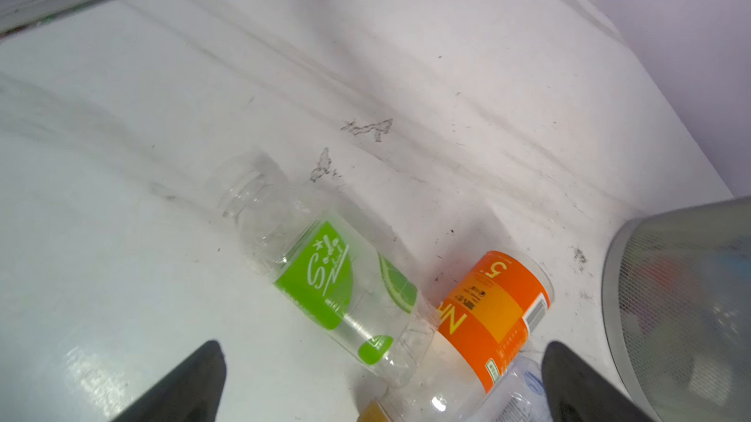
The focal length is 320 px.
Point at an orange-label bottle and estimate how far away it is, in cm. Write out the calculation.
Location: (492, 311)
Edges: (460, 353), (527, 268)
Span in pixels = sqrt((527 - 460)^2 + (353 - 268)^2) = 108 px
Actual span ≈ 7.2 cm
Distance = focal length * actual span / span in pixels = 320 * 7.2 / 108 = 21.3 cm
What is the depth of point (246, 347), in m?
0.21
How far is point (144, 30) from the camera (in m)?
0.23
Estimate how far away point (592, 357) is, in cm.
30.7
